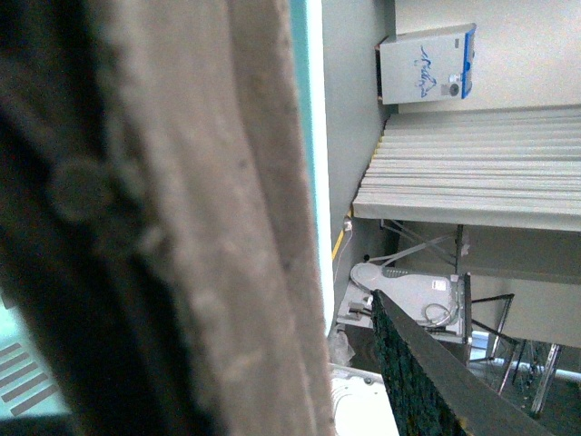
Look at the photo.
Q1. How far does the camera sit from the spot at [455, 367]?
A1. 7.0 centimetres

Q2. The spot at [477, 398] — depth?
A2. 6.2 centimetres

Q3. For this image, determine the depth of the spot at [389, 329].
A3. 8.6 centimetres

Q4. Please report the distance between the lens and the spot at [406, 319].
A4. 8.6 centimetres

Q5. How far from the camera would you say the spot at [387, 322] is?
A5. 8.7 centimetres

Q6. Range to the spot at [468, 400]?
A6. 6.2 centimetres

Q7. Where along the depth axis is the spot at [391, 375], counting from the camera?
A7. 8.6 centimetres

